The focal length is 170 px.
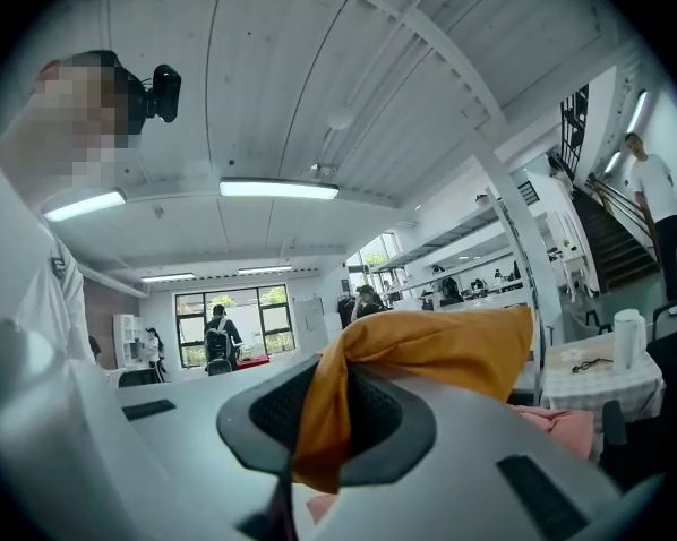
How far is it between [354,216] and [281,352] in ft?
14.184

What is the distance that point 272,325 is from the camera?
481.6 cm

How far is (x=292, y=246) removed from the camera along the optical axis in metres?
3.632

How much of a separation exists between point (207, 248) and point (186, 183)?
171.4cm

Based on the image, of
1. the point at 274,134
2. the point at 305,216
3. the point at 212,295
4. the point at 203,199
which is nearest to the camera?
the point at 274,134

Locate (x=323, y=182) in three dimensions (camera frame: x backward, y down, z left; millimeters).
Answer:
(-1645, -909, 156)

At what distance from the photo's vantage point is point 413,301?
2.288 metres

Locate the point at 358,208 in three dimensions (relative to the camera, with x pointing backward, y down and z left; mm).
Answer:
(-2734, -1028, -331)

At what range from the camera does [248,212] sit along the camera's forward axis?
2.199 m

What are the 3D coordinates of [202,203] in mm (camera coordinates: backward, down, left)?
(-1712, -851, 1708)

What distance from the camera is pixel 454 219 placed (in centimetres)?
391.6

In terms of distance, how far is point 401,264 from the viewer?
2.770 metres

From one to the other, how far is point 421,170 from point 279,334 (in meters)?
5.262

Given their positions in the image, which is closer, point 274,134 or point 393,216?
point 274,134

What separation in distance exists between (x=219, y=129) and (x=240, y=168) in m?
0.489

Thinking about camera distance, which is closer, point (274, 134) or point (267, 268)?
point (274, 134)

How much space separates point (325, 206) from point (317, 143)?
3.620 feet

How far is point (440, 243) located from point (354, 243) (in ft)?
7.143

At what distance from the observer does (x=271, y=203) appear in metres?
2.143

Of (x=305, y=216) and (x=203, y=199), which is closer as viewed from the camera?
(x=203, y=199)

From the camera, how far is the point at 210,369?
1.457 metres

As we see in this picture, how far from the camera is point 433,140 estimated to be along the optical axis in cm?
155.3

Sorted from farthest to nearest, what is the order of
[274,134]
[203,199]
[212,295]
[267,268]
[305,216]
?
1. [212,295]
2. [267,268]
3. [305,216]
4. [203,199]
5. [274,134]
